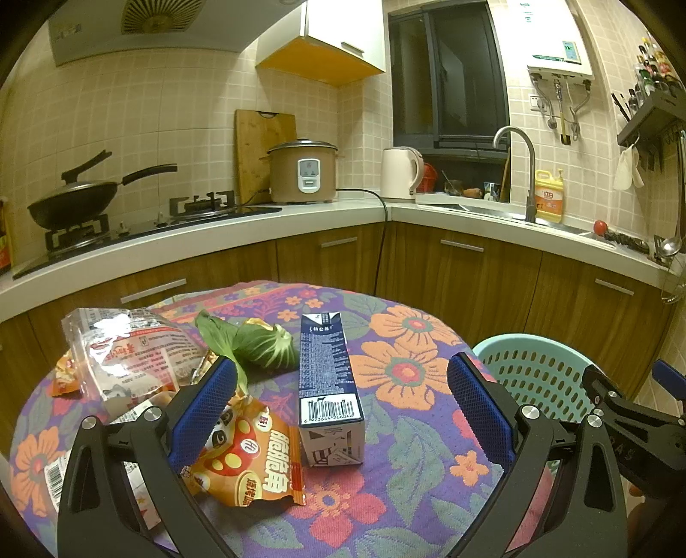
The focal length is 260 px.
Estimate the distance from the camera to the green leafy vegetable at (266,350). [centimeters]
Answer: 23.7 centimeters
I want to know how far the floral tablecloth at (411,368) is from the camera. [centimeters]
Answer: 25.2 centimeters
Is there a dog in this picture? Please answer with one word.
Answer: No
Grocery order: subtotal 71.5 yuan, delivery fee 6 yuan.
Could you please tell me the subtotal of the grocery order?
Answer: 71.5 yuan
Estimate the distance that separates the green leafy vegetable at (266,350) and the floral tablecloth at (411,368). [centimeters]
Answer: 14.4 centimeters
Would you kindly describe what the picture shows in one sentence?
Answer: The picture shows a kitchen with wooden cabinets and a stove, and in front a round table with a floral cloth holding a carton, snack packaging and a green vegetable, with dark gripper fingers in view.
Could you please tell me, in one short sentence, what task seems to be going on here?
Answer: A robot gripper seems to be reaching toward items on a table, perhaps to pick one up or tidy them.
